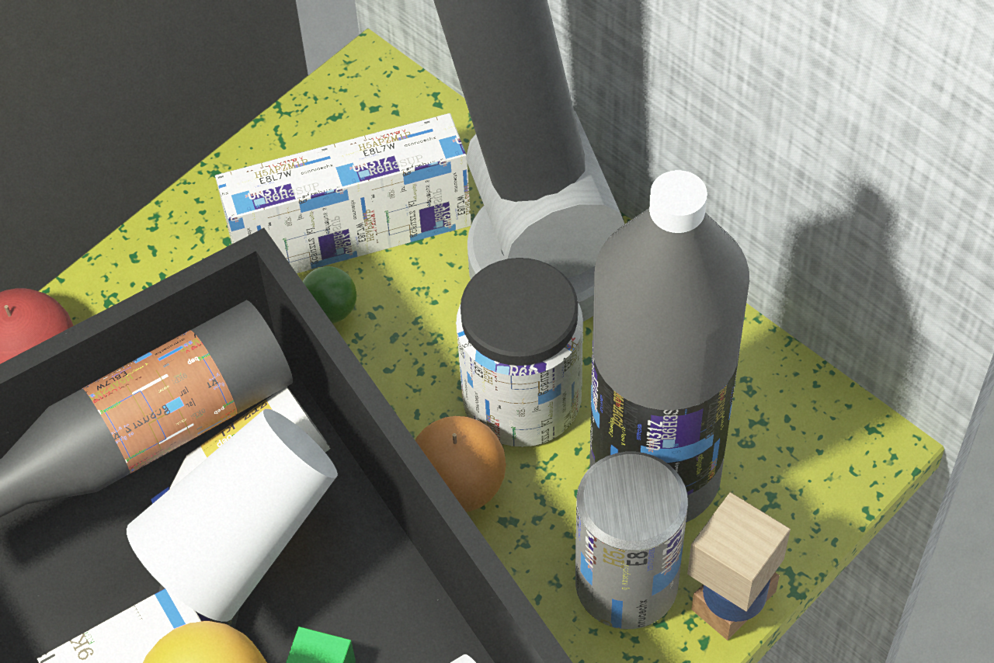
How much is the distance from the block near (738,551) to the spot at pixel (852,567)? Roughly 0.39 metres.
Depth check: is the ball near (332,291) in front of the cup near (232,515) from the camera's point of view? no
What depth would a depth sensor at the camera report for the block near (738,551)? Around 1.19 metres.
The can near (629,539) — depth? Maybe 1.17 metres.
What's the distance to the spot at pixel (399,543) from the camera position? 1.30 metres, roughly.
